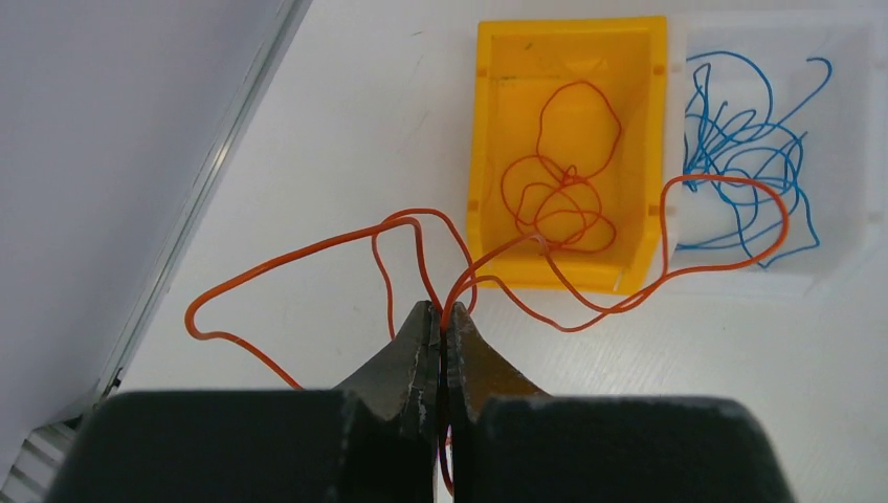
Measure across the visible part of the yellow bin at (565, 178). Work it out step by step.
Real size ≈ 11.8 cm
Edges: (473, 148), (662, 156)
Size in pixels = √((662 - 473)² + (156 - 148)²) = 189 px
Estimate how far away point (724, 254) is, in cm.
34.3
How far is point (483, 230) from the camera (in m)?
0.315
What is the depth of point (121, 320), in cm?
44.7
